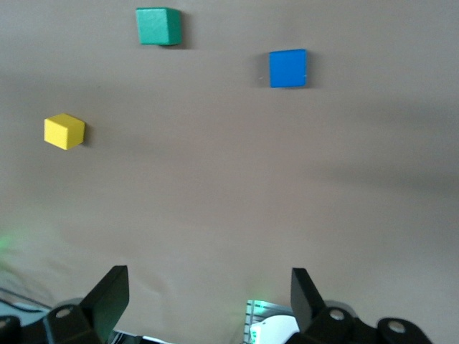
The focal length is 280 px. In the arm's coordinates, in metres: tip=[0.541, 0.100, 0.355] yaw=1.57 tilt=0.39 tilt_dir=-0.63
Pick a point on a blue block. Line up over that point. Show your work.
Blue block: at (287, 64)
Spot straight below the gripper: (271, 122)
Error right in the picture ~ 0.024 m
Error up in the picture ~ 0.098 m
Picture right, in the arm's axes = (cos(yaw), sin(yaw)) = (cos(1.57), sin(1.57)) = (0.001, 1.000)
Picture up, in the arm's axes = (-sin(yaw), cos(yaw)) = (-1.000, 0.001)
Move = error right * picture right + error up * picture up = 0.024 * (0.001, 1.000) + 0.098 * (-1.000, 0.001) = (-0.098, 0.024) m
New position = tip + move = (0.541, 0.100) + (-0.098, 0.024) = (0.443, 0.124) m
Length of the move = sqrt((-0.098)**2 + 0.024**2) = 0.101 m
Lined up before moving (within 0.02 m)? 0.101 >= 0.02, so no
